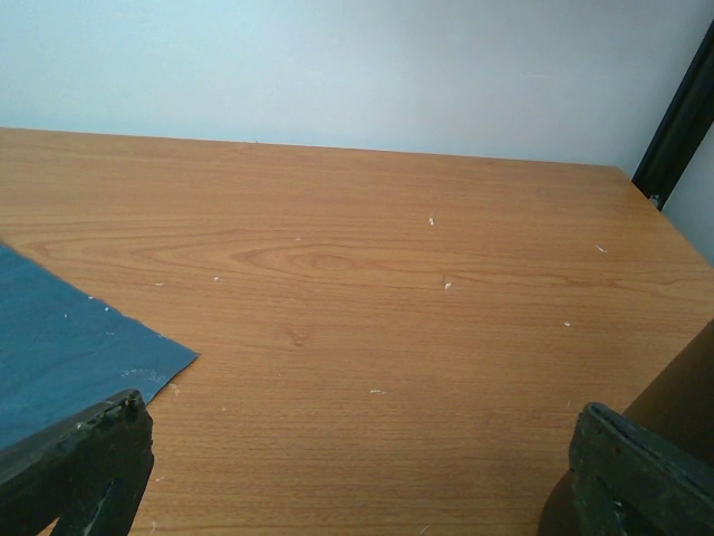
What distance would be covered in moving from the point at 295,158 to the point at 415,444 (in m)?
0.308

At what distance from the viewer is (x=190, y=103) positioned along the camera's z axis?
442mm

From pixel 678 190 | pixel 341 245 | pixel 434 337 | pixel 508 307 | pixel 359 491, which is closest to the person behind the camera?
pixel 359 491

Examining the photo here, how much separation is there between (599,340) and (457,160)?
0.242m

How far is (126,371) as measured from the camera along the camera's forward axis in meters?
0.225

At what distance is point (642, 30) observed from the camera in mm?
390

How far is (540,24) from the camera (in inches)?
15.27

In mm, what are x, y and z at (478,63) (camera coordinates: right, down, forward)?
(114, -191, 408)

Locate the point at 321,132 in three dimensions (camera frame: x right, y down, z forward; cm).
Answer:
(-3.6, -13.9, 45.6)

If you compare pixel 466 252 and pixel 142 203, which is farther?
pixel 142 203

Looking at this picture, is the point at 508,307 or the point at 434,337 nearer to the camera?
the point at 434,337

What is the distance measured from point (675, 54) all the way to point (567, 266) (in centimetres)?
25.9

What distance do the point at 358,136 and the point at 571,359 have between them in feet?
1.007

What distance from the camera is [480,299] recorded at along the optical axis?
0.931 ft

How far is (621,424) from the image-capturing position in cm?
7.7

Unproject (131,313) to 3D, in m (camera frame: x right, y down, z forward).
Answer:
(-0.134, 0.028, 0.258)

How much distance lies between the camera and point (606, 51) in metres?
0.401

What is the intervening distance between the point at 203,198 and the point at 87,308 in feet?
0.448

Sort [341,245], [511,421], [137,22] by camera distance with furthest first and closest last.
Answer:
1. [137,22]
2. [341,245]
3. [511,421]

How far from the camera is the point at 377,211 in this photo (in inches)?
14.16

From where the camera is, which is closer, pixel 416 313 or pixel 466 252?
pixel 416 313

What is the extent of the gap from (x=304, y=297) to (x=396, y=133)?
249 mm

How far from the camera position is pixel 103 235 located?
12.47 inches
